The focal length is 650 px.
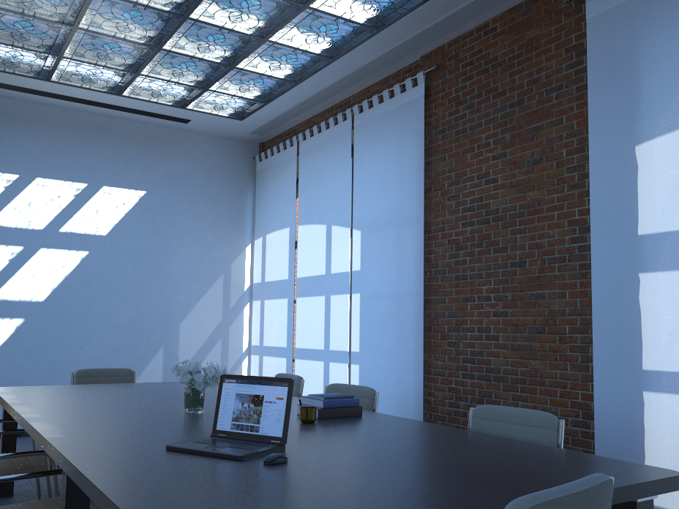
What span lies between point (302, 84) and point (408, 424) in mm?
4857

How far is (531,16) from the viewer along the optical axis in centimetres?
526

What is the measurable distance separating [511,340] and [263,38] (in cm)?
357

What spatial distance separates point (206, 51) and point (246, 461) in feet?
16.6

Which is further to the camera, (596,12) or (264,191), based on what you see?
(264,191)

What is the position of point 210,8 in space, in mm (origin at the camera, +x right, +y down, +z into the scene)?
(-1103, -2102, 5613)

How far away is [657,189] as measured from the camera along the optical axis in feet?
13.5

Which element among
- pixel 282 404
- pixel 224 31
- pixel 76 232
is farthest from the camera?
pixel 76 232

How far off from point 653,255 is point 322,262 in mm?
4144

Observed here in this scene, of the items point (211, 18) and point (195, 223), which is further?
point (195, 223)

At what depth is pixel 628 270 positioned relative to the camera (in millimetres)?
4251

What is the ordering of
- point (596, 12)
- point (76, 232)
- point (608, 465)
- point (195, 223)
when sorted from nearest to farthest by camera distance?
point (608, 465) → point (596, 12) → point (76, 232) → point (195, 223)

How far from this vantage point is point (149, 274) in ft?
28.0

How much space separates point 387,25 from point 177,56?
2.21 m

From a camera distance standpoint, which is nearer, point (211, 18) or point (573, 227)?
point (573, 227)

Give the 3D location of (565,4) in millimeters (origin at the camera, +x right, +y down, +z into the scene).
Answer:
(1724, -1912, 4975)

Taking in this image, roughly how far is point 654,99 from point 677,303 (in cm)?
133

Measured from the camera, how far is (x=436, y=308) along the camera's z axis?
5952 mm

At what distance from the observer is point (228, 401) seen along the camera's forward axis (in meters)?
2.78

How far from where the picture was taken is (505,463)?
2.36m

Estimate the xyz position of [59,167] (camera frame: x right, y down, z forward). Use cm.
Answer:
(-345, -107, 807)

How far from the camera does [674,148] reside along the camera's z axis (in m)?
4.05

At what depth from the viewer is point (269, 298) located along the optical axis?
872cm
